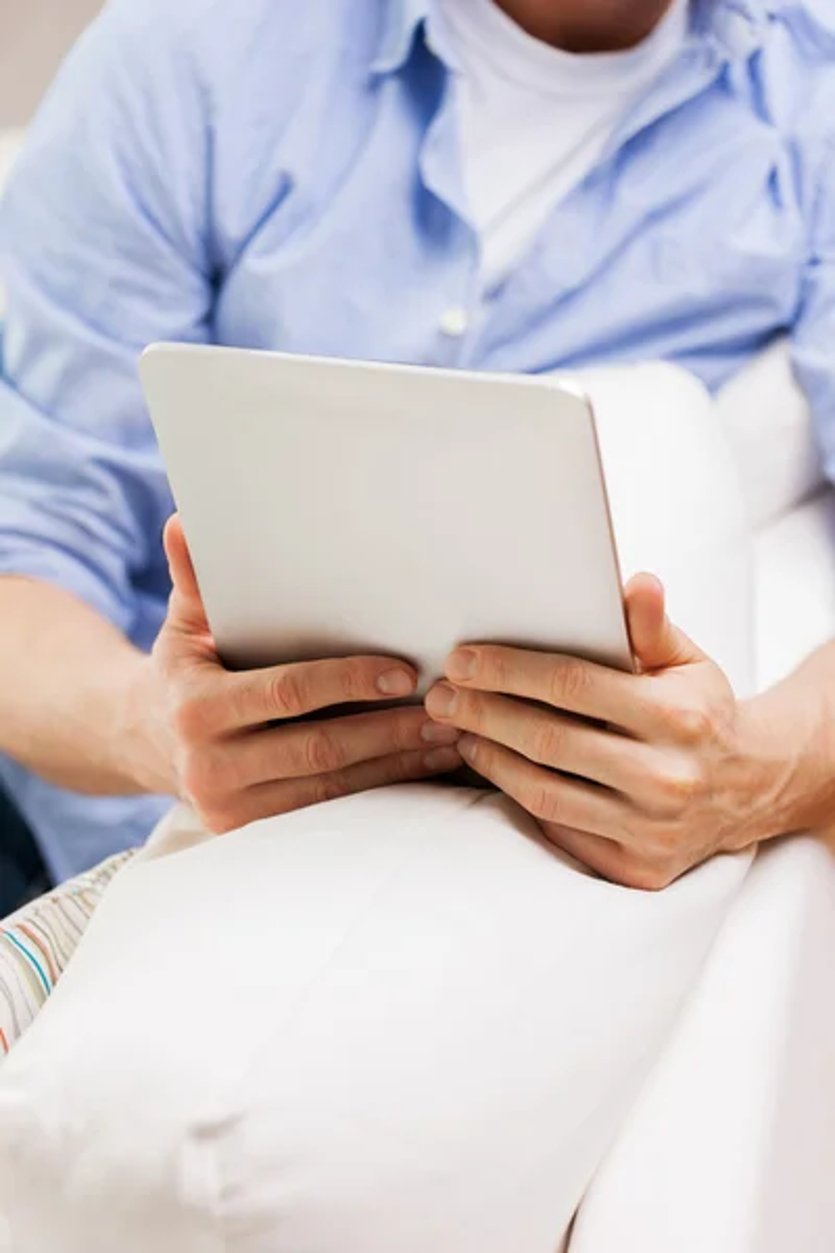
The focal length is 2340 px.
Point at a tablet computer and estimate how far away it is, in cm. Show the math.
Position in the image: (387, 508)
Endpoints: (161, 450), (616, 566)
Size in the image = sqrt((616 - 161)^2 + (566 - 450)^2) = 470 px
Physical size ≈ 24.0 cm
Depth = focal length * physical size / size in the image = 2340 * 24.0 / 470 = 119.5 cm
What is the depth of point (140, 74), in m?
1.57
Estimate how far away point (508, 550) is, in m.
1.18
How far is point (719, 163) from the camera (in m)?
1.67
